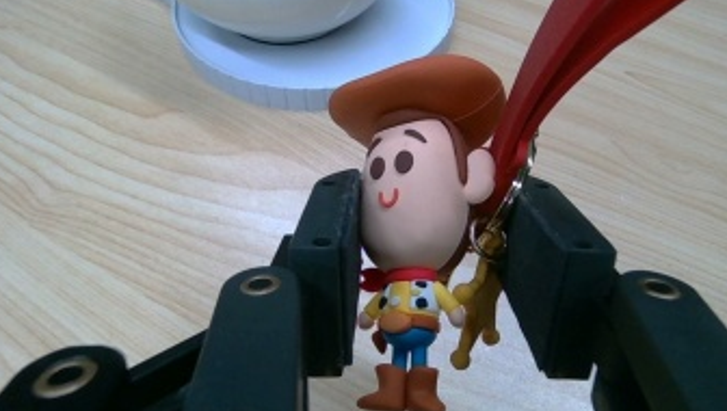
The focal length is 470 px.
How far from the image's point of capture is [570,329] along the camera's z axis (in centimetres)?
7.1

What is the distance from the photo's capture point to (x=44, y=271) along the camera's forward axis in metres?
0.20

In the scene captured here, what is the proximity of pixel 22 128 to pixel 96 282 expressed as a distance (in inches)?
4.13

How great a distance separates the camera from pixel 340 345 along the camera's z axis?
2.98 inches

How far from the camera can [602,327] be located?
0.07 m

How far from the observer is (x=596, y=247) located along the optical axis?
0.07m

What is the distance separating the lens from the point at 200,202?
8.61 inches

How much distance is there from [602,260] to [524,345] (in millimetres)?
127

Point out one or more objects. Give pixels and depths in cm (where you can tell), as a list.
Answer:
- red strap [585,37]
- small cowboy figure keychain [416,219]: 8.7 cm

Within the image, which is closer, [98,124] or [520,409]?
[520,409]

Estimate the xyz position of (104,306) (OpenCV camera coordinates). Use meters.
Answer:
(-0.101, 0.039, 0.191)

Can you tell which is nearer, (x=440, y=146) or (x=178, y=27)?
(x=440, y=146)

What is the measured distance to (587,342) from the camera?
0.07 meters

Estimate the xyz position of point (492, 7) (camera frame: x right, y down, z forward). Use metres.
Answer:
(0.087, -0.133, 0.307)

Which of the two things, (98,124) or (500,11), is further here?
(500,11)

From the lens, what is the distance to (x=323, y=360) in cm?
7.6

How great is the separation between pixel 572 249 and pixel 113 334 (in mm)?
176

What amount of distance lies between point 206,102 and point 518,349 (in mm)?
196
